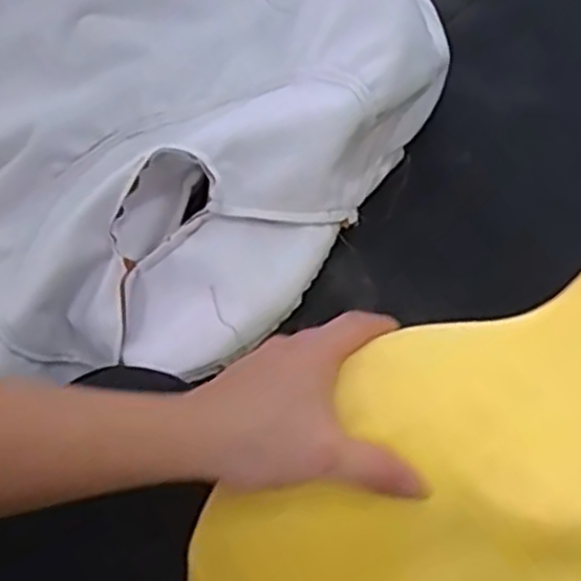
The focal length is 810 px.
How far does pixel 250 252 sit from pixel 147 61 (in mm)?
279

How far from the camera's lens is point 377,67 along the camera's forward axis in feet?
2.234

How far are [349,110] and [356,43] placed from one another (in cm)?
7.9

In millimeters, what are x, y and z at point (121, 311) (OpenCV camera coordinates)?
(-146, 18, 709)

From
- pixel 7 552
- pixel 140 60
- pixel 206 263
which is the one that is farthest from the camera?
pixel 140 60

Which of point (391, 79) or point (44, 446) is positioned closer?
point (44, 446)

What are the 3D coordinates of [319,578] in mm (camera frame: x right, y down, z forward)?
(18, 178, 502)

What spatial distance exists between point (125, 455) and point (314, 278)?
289mm

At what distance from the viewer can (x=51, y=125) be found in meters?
0.791

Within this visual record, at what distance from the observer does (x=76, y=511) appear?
461 mm

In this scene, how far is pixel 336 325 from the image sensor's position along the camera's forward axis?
0.490 metres

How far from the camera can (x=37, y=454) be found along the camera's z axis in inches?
15.17

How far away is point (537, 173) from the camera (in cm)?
78.0

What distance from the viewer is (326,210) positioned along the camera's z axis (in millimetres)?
671

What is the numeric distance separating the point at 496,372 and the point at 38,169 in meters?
0.494

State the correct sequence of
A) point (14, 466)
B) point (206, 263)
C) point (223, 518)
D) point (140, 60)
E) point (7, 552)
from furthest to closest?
1. point (140, 60)
2. point (206, 263)
3. point (223, 518)
4. point (7, 552)
5. point (14, 466)

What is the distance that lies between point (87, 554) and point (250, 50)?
1.795 feet

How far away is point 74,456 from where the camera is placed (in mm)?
394

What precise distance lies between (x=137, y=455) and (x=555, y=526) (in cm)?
26.0

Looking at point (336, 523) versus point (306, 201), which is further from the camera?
point (306, 201)

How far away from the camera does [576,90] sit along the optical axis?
815 millimetres

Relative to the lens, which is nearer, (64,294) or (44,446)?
(44,446)

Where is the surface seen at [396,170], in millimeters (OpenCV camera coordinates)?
(100, -113, 753)
